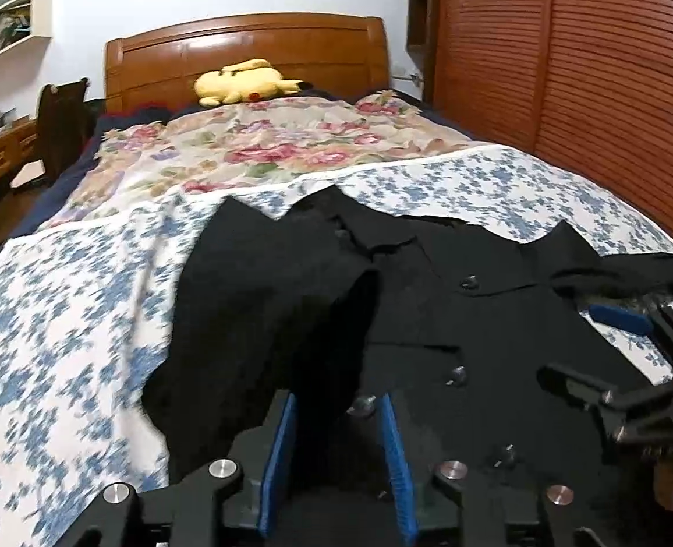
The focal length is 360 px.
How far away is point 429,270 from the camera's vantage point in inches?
16.32

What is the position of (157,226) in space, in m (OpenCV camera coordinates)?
(-0.267, -0.076, 0.492)

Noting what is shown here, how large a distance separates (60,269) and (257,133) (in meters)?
0.81

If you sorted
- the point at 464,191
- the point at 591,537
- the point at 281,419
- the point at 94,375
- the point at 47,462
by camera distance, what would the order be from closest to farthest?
the point at 591,537, the point at 281,419, the point at 47,462, the point at 94,375, the point at 464,191

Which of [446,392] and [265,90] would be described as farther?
[265,90]

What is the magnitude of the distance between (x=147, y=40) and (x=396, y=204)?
1.54 m

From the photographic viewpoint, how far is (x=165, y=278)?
1.343 feet

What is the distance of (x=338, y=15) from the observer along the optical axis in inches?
57.64

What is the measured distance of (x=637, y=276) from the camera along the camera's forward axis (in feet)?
1.25

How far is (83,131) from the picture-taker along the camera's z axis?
3.664 feet

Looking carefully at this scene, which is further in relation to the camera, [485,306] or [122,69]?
[122,69]

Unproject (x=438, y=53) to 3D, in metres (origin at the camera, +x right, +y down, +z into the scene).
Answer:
(0.443, -0.997, 1.349)

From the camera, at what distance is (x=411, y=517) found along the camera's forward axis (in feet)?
0.21

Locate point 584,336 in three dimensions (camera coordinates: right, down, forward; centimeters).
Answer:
(27.2, 6.1, 32.2)

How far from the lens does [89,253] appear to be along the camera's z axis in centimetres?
47.6

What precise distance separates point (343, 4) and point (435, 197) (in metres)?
1.51

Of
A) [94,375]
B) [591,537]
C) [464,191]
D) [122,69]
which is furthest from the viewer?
[122,69]

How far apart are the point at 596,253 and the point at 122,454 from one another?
61.3 centimetres

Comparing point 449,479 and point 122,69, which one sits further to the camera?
point 122,69

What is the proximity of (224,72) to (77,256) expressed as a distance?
120.9 cm

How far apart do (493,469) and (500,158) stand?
0.72 meters

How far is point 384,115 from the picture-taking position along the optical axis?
1.31m

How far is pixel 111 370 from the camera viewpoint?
0.28 m
